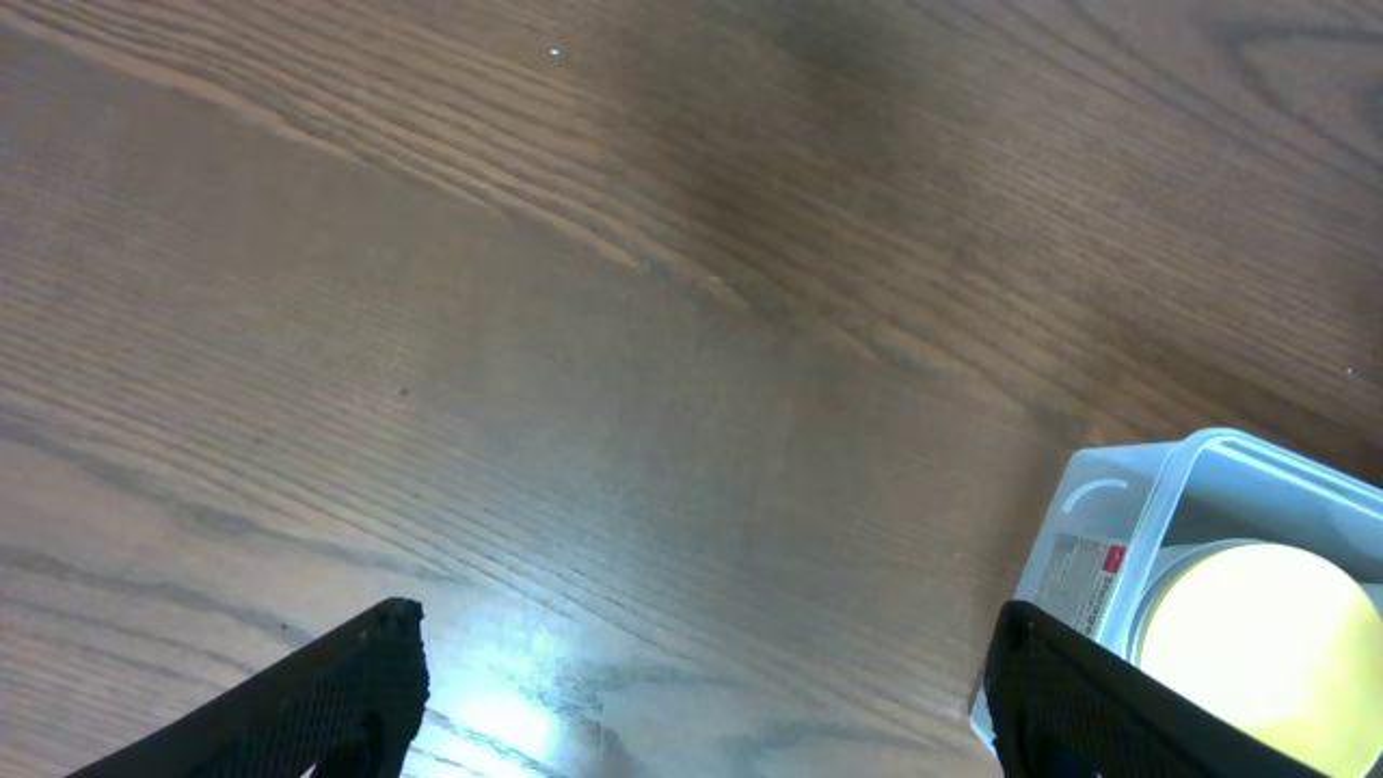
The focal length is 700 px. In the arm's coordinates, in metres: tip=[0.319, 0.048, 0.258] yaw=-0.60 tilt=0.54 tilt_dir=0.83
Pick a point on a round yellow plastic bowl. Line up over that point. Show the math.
Round yellow plastic bowl: pixel (1265, 625)
Spot straight below the gripper: (648, 497)
Gap right in the picture ≈ 0.277 m
Gap up in the picture ≈ -0.054 m
Picture right, in the arm's axes = (cos(yaw), sin(yaw)) = (cos(-0.60), sin(-0.60)) = (0.825, -0.565)
Picture up, in the arm's axes = (-sin(yaw), cos(yaw)) = (0.565, 0.825)
Move = gap right · picture right + gap up · picture up = 0.277 · (0.825, -0.565) + (-0.054) · (0.565, 0.825) = (0.198, -0.201) m
Target = tip + move = (0.319, 0.048) + (0.198, -0.201) = (0.517, -0.153) m
Distance to move = √(0.198² + (-0.201)²) = 0.282 m
Lined up already (within 0.02 m)? 0.282 ≥ 0.02, so no
